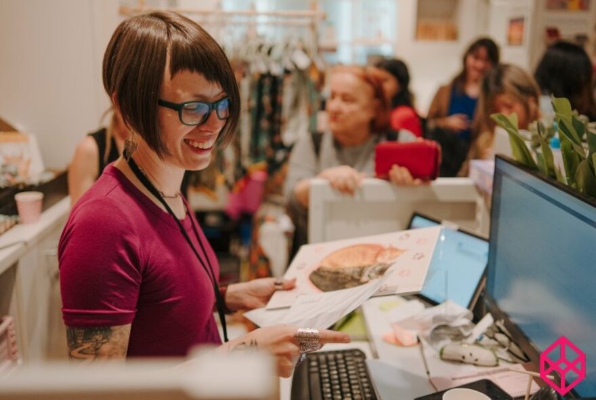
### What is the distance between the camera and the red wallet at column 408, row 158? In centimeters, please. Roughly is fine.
225

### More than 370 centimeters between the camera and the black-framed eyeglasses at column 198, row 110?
Nope

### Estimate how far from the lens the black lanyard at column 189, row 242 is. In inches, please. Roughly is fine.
68

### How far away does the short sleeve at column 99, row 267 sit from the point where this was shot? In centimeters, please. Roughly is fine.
152

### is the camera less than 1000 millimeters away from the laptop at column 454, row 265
Nope

